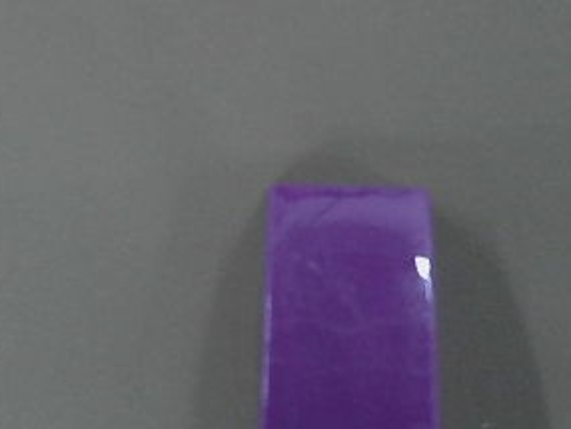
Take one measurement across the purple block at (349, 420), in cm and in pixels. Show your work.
True size ≈ 3.1 cm
Edge pixels: (264, 419), (436, 423)
Size in pixels = √((436 − 264)² + (423 − 419)²) = 172 px
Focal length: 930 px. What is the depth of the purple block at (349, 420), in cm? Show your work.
Depth = focal length × true size / size in pixels = 930 × 3.1 / 172 = 16.8 cm
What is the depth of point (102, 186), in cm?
20.0
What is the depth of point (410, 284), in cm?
17.1
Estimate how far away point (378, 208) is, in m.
0.176
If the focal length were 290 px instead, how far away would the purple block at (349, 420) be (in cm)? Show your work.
Depth = focal length × true size / size in pixels = 290 × 3.1 / 172 = 5.2 cm
